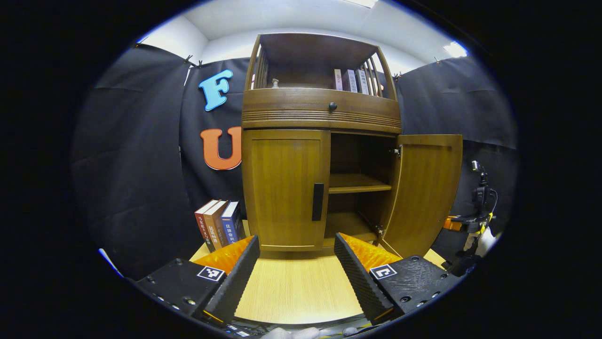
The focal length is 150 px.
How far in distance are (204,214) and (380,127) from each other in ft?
2.26

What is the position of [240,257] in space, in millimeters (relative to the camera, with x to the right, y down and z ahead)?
(-46, 77, 95)

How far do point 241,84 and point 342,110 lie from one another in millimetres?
730

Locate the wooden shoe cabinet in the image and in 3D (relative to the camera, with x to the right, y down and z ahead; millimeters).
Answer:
(320, 113), at (63, -198, 411)

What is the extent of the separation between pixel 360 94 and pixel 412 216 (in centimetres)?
48.0

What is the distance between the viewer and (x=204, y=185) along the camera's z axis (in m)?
0.84

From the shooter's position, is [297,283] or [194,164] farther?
[194,164]

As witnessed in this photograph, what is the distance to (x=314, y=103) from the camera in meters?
0.41

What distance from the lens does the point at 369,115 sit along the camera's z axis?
415 millimetres

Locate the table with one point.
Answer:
[296,292]

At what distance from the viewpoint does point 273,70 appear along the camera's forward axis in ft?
2.19

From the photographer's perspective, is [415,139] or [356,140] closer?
[415,139]

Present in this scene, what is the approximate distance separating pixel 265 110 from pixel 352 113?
0.27m

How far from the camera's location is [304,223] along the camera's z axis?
499 mm

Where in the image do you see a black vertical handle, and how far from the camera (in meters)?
(318, 201), 0.470 meters

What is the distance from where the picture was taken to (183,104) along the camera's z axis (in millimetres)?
695

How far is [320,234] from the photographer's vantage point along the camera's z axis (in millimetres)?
515

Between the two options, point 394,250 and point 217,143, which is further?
point 217,143

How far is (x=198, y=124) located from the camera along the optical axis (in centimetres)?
76.0

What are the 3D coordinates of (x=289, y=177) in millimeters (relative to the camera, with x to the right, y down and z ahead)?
(-28, 19, 455)
